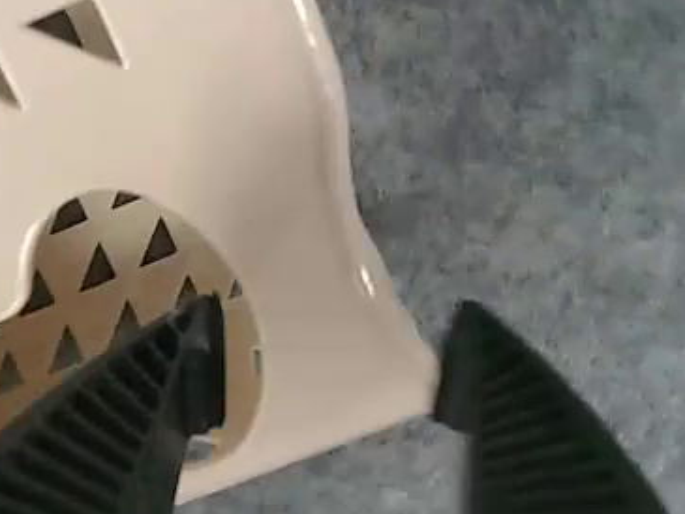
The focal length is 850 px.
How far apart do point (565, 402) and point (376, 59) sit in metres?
0.109

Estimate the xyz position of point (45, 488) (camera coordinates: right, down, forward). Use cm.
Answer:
(-3.1, 2.4, 9.0)

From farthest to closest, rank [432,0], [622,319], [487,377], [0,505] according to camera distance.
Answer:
[622,319]
[432,0]
[487,377]
[0,505]

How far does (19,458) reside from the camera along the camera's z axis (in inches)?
3.66

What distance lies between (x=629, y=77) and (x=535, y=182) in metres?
0.033

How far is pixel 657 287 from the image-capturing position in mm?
233

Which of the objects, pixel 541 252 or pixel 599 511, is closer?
pixel 599 511

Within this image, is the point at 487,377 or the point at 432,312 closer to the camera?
the point at 487,377

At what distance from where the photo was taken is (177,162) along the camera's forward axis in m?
0.132

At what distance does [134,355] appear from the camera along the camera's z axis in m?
0.115

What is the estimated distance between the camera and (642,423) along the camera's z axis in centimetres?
24.9

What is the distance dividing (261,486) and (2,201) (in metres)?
0.126

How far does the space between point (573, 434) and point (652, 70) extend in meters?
0.134

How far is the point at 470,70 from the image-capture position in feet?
0.659

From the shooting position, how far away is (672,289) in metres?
0.234

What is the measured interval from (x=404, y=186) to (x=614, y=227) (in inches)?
2.24

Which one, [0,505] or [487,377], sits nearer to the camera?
[0,505]

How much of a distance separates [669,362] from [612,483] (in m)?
0.159

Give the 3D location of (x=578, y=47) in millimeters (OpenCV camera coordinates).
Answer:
(56, -50, 204)

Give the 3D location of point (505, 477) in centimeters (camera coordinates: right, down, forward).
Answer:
(1.7, 2.4, 9.6)

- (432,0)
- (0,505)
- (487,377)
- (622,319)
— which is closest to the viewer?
(0,505)

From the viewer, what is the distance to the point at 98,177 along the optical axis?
0.431 ft

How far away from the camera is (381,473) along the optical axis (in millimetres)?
237
